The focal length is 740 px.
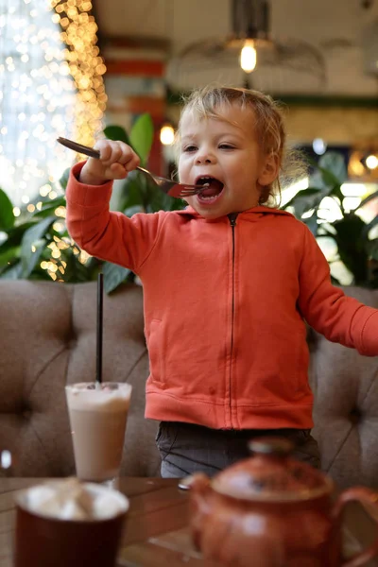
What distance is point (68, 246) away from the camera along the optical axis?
2.29 m

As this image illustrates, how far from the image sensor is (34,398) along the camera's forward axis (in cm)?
197

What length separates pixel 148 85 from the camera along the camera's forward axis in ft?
32.2

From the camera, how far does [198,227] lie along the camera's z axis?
161 cm

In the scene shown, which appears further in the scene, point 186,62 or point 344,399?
point 186,62

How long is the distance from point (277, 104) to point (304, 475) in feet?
4.14

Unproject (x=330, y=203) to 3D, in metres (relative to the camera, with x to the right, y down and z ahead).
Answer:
(0.44, -0.25, 2.29)

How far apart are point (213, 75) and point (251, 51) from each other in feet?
17.4

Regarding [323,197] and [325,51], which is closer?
[323,197]

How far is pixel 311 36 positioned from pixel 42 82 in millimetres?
5023

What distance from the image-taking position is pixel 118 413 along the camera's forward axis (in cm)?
109

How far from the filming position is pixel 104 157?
131 centimetres

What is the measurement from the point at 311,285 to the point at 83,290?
75 cm

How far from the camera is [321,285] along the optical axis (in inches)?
62.2

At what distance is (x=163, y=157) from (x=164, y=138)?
10.8 feet

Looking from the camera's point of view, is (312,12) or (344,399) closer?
(344,399)

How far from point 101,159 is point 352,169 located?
37.2 feet

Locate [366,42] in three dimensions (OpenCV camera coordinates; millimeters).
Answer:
(1831, -2495, 7641)

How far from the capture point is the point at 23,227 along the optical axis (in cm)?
223

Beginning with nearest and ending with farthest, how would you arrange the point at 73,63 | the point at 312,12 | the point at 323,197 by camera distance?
the point at 323,197 < the point at 73,63 < the point at 312,12

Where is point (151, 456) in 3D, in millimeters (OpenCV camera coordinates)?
(-98, 456, 1944)

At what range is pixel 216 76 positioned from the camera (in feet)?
32.9

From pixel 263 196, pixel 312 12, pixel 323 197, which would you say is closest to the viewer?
pixel 263 196
